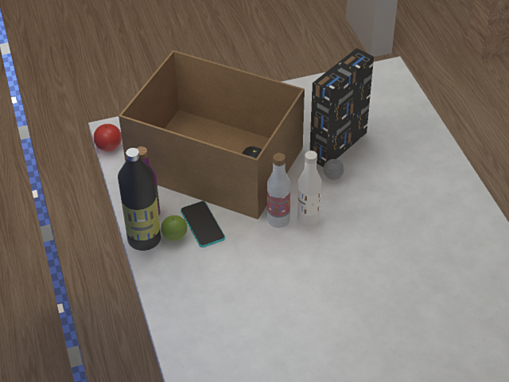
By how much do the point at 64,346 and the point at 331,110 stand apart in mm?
1320

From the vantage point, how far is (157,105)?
9.296 feet

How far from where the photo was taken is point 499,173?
3907 mm

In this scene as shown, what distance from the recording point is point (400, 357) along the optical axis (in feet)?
7.789

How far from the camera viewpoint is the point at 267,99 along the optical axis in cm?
278.9

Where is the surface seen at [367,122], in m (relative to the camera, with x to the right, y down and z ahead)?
(0.320, -0.193, 2.873)

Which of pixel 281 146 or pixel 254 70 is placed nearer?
pixel 281 146

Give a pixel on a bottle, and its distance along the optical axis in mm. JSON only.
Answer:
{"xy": [309, 192], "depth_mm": 2570}

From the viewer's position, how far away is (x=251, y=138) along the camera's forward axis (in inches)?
113.79

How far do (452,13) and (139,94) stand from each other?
2333 millimetres

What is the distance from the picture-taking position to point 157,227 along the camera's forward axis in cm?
258.8

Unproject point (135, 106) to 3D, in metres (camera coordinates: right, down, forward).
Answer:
(-0.318, -0.227, 2.704)

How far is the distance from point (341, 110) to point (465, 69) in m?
1.792

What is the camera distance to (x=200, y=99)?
290.9 centimetres

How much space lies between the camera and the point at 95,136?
111.19 inches

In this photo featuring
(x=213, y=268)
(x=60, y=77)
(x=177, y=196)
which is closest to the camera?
(x=213, y=268)

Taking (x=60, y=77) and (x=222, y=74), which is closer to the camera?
(x=222, y=74)

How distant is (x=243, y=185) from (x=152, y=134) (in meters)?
0.274
